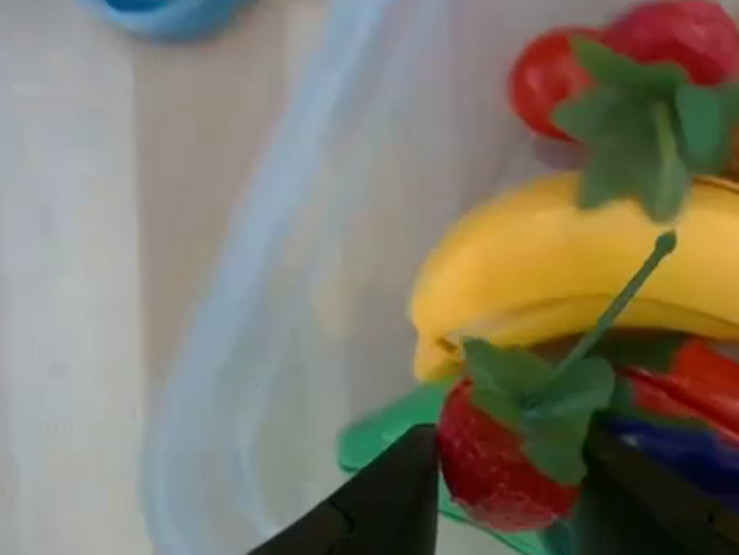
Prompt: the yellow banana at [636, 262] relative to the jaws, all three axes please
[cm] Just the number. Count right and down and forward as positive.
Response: [2.5, -3.0, 1.9]

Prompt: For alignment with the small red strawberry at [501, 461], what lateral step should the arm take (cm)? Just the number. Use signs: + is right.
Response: -0.2

